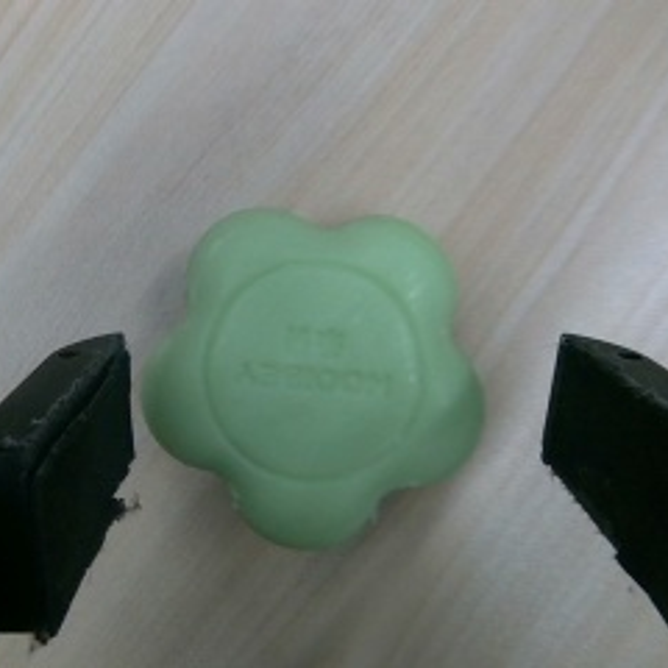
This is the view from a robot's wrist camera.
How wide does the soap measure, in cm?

~6.1 cm

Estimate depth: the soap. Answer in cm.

~10.6 cm

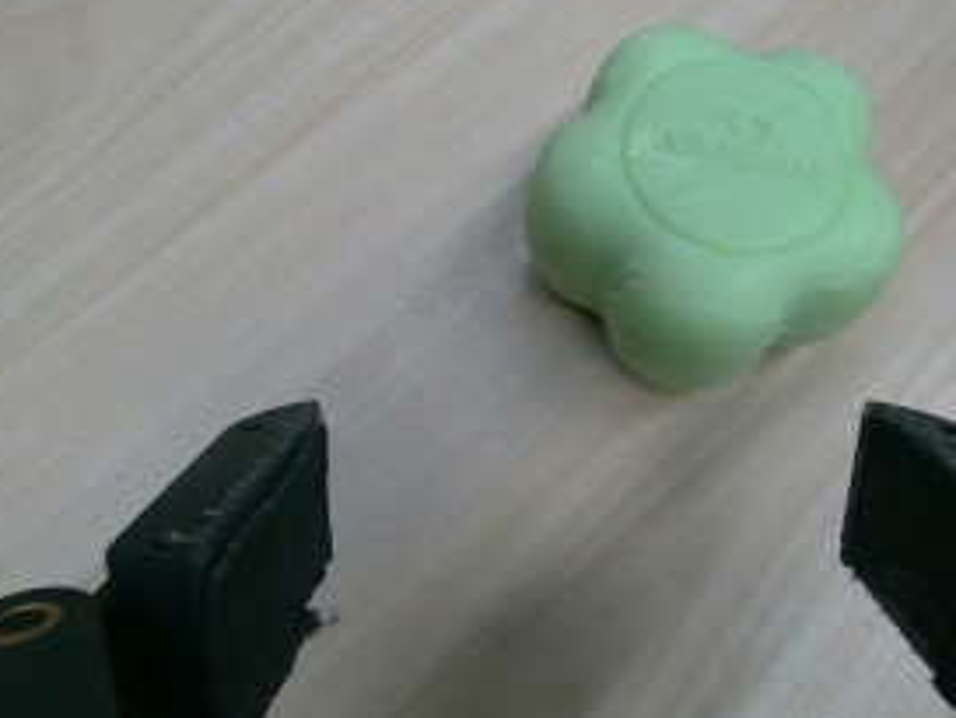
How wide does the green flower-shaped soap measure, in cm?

~6.1 cm

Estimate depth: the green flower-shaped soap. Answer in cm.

~12.2 cm

